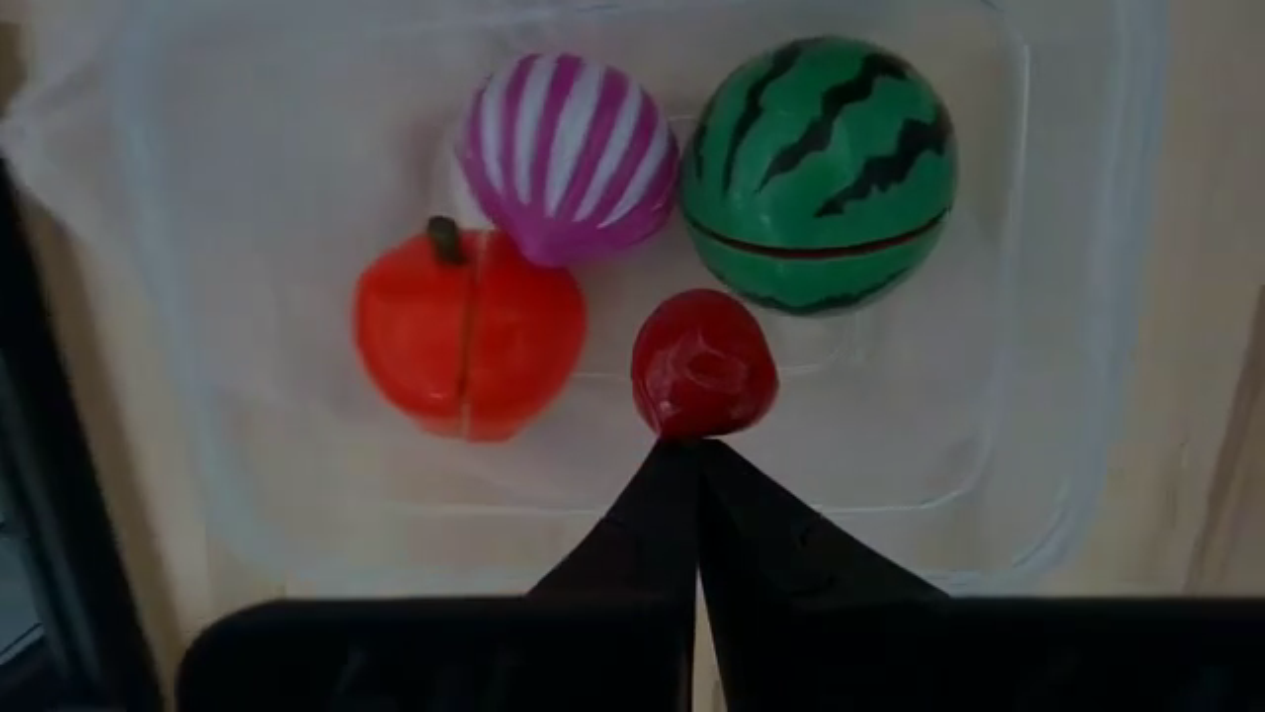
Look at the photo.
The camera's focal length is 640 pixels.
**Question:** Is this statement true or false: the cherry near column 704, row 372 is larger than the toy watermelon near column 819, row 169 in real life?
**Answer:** False.

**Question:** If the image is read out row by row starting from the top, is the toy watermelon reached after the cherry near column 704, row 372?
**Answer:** No.

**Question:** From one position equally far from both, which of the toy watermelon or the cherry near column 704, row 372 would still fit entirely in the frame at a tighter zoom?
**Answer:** The cherry.

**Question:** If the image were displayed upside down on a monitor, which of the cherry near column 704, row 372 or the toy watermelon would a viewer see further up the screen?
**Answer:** The cherry.

